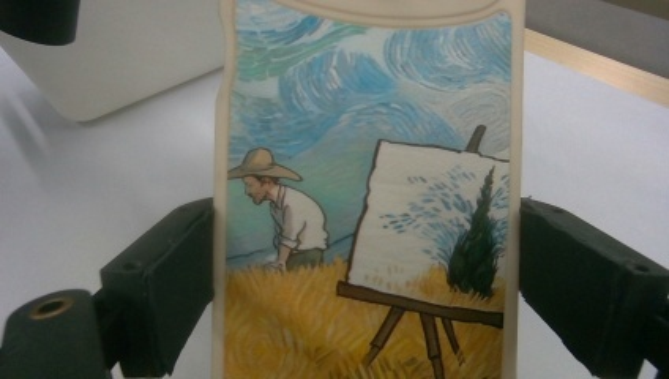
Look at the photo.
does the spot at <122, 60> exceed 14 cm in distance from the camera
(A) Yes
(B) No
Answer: A
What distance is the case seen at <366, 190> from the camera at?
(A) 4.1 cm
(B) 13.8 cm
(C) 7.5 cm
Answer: C
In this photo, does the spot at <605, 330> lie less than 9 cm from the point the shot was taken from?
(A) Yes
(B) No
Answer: A
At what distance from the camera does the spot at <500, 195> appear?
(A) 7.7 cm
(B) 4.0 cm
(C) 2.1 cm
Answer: A
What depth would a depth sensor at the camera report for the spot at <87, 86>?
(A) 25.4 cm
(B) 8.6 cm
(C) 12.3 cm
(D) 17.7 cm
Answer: A
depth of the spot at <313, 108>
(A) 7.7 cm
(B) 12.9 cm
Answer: A
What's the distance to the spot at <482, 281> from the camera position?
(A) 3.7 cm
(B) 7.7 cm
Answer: B
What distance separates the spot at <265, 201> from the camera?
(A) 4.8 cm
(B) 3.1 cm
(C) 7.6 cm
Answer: C
